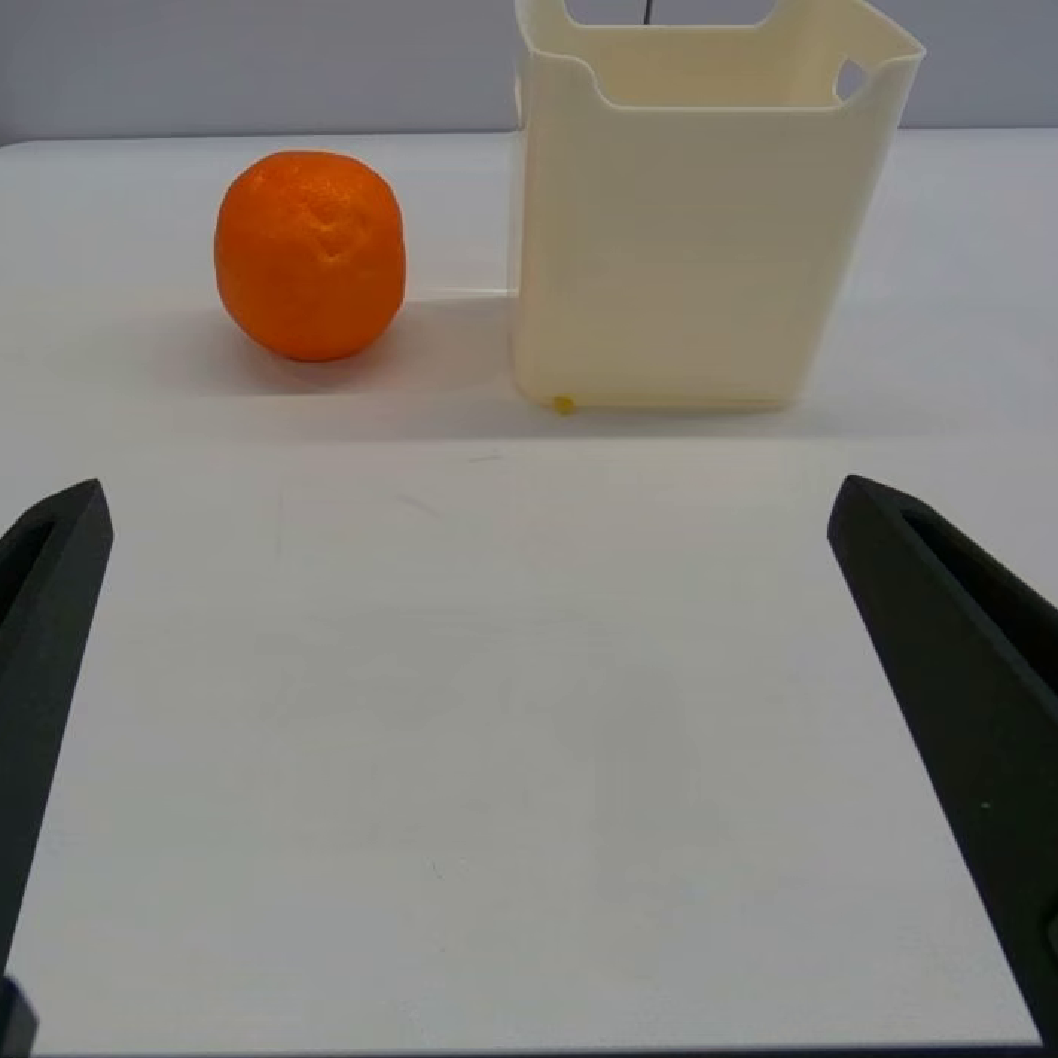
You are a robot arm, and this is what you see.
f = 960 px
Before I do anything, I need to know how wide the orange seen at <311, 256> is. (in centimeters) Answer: 7.1
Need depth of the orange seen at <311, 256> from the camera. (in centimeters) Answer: 34.1
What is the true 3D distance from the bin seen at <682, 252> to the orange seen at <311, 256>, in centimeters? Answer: 12.7
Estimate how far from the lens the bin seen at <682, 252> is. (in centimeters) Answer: 31.5
